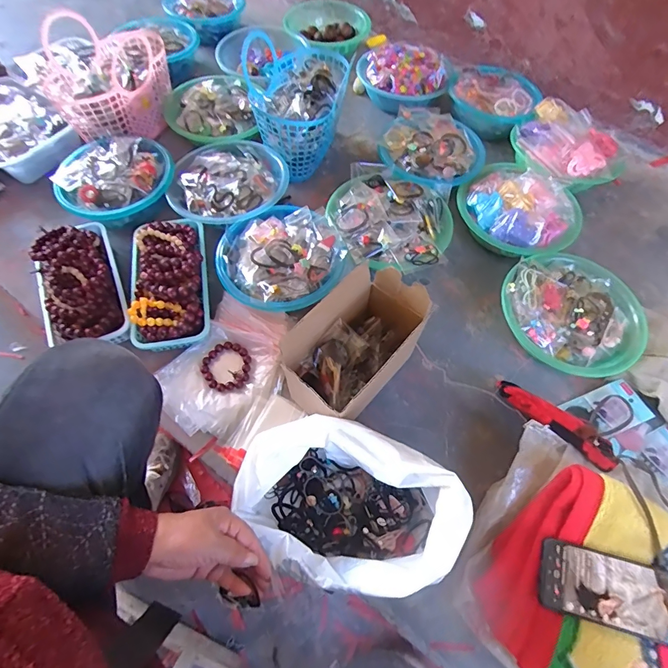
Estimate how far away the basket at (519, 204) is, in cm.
78.9
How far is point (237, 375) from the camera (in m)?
0.661
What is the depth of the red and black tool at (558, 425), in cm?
57.7
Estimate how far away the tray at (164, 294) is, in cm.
69.3
